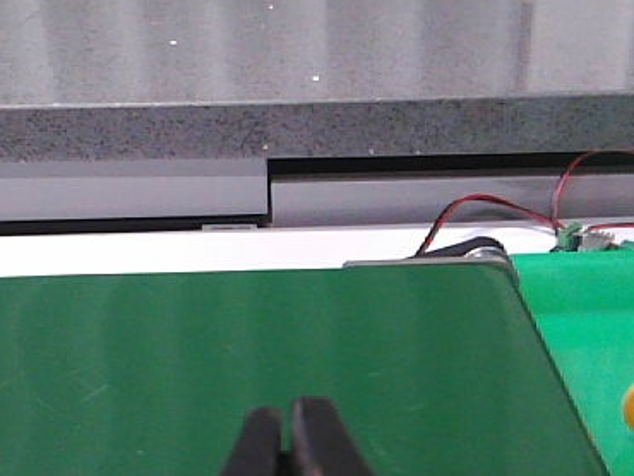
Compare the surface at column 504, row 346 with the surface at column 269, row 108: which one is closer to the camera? surface at column 504, row 346
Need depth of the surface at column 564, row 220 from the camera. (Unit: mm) 584
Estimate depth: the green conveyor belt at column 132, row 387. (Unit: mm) 313
